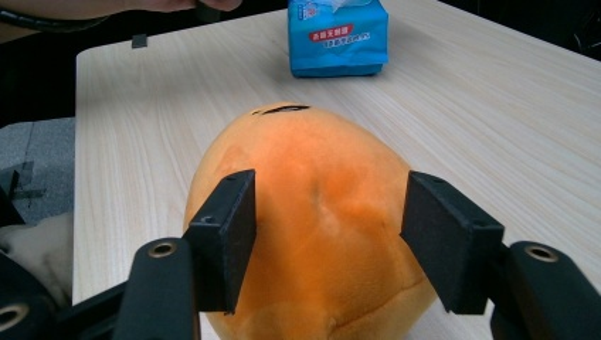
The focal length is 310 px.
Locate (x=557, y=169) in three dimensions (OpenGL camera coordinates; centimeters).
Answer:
(21.6, 0.1, -25.7)

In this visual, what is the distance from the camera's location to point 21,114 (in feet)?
3.650

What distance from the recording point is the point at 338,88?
352 mm

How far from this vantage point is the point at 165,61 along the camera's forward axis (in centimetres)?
40.7

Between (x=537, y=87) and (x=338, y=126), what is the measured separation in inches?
13.78

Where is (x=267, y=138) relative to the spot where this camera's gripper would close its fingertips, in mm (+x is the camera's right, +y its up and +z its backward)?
(-21, 18, 0)

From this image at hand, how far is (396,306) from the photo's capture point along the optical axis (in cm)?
9.2

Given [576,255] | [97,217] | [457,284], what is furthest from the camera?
[97,217]

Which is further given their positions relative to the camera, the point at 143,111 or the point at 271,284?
the point at 143,111

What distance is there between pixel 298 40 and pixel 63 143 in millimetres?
1400

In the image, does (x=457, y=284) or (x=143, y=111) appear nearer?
(x=457, y=284)

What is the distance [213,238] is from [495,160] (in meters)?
0.274

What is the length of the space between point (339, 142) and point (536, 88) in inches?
13.96

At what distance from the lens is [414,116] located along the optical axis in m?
0.312

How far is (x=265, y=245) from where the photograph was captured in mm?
94

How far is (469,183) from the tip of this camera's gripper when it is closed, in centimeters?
18.7

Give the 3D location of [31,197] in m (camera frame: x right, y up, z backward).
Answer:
(-0.969, -0.100, -1.103)

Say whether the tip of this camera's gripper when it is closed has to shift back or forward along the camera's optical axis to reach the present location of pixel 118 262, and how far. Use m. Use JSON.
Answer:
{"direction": "forward", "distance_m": 0.092}

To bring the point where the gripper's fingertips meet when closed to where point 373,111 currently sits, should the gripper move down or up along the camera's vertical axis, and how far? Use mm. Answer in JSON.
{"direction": "up", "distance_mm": 68}

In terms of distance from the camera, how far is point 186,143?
29.0 cm

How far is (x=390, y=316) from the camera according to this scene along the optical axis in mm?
91

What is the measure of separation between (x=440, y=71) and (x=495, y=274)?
1.193ft

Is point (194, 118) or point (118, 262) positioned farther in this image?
point (194, 118)

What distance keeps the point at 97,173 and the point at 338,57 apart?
0.266m

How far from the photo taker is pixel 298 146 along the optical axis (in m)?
0.106

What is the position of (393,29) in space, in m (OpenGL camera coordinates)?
(0.142, 0.216, -0.470)

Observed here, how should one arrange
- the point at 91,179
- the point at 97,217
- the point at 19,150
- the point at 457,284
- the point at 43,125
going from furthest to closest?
the point at 43,125 → the point at 19,150 → the point at 91,179 → the point at 97,217 → the point at 457,284
